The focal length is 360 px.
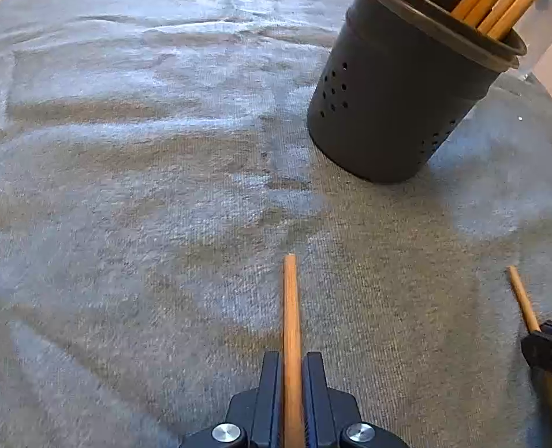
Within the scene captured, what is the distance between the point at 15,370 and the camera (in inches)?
3.99

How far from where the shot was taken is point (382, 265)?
15.7 cm

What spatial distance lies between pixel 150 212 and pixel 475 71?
0.487 feet

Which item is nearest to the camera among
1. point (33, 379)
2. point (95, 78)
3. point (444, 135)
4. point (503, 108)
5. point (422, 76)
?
point (33, 379)

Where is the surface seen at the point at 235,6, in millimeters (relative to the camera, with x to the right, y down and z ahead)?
(-37, -195, 273)

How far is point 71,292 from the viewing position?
123mm

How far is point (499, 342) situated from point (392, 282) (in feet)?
0.226

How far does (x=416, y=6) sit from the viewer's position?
0.345 feet

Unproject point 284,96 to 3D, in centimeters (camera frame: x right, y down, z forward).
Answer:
(0.5, -7.9, 20.9)

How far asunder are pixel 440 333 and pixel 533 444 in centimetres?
8.6

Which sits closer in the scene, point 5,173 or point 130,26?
point 5,173

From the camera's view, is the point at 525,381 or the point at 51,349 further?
the point at 525,381

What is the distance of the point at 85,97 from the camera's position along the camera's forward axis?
18.2 centimetres

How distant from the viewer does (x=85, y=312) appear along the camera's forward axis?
4.75 inches

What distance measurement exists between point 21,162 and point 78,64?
0.090 meters

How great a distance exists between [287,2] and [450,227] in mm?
261

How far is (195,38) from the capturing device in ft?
0.760

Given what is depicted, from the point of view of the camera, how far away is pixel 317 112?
18.1cm

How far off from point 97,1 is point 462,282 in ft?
1.216

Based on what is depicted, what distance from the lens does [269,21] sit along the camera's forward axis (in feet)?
0.867

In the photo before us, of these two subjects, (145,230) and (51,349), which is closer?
(51,349)

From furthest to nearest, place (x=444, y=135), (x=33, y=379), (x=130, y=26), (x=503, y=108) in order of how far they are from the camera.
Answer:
(x=503, y=108) > (x=130, y=26) > (x=444, y=135) > (x=33, y=379)

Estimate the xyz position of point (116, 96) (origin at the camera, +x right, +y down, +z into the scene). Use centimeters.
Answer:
(-9.3, -7.7, 18.6)
